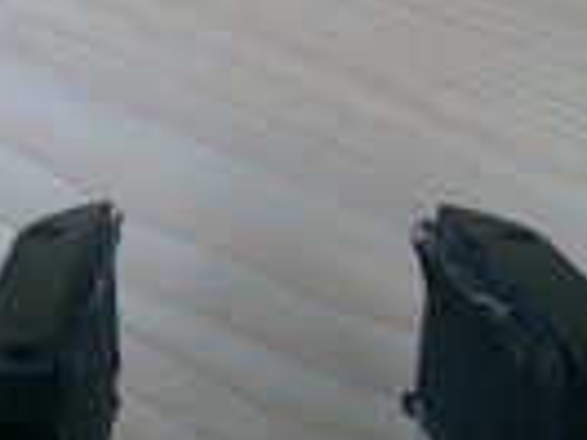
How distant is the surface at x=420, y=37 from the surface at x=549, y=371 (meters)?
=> 0.128m
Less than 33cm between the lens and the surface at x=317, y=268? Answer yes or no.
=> yes
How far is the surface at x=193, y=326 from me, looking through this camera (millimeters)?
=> 168mm
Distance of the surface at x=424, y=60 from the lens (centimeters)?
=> 19.5cm
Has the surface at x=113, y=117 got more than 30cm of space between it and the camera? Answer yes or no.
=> no
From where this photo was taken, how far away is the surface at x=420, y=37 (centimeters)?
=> 19.7cm
